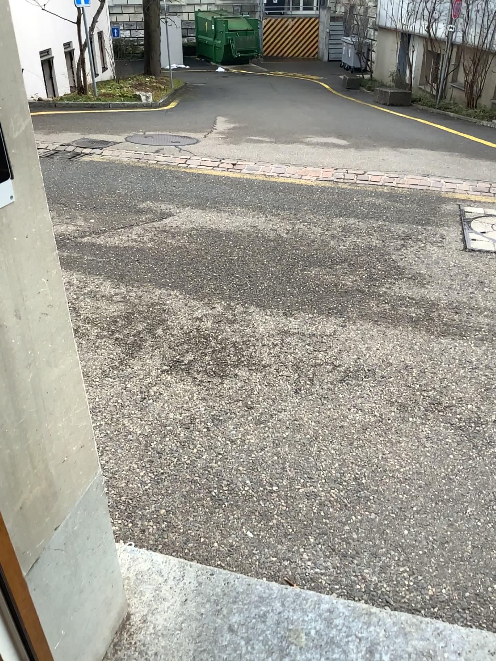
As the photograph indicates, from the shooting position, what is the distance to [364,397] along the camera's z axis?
2.58 m

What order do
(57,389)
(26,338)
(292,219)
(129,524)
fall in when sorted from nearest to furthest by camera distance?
(26,338)
(57,389)
(129,524)
(292,219)

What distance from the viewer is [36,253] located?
2.95ft

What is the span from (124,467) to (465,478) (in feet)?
4.36

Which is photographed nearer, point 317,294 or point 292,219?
point 317,294

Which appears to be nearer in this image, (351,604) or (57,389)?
(57,389)

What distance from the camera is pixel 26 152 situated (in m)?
0.81

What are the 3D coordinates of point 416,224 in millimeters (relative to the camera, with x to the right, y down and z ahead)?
(1442, -842, 4684)

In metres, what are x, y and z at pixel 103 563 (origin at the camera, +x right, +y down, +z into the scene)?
(-0.35, 0.59, 1.34)

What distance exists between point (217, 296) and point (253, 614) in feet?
7.05

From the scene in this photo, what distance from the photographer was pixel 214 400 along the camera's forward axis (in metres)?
2.53

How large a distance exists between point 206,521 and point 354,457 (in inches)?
26.4

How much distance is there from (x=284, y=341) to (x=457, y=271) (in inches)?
63.9

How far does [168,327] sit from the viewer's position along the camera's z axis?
10.0 feet

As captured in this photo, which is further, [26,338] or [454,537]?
[454,537]

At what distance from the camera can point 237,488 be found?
2066 mm

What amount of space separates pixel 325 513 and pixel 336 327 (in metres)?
1.36

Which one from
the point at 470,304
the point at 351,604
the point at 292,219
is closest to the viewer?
the point at 351,604

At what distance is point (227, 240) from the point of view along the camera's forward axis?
4234mm

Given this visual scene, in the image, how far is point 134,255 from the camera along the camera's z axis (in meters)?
3.91

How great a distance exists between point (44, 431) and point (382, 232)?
392 centimetres

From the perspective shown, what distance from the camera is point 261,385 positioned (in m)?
2.64

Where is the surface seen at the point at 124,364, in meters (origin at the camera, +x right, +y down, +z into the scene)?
(-0.61, 0.20, 2.74)
